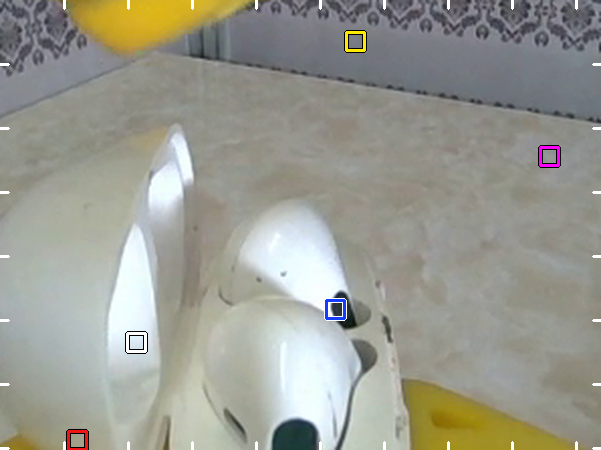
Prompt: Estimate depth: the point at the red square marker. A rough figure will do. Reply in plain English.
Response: Its depth is about 62 millimeters.

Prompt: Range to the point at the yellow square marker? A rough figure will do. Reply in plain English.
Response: Approximately 860 millimeters.

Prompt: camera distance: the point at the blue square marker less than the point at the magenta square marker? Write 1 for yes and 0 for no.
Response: 1

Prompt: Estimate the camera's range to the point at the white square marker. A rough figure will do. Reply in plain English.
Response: Approximately 65 millimeters.

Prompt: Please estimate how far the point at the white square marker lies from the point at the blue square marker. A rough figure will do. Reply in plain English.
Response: It's about 24 millimeters.

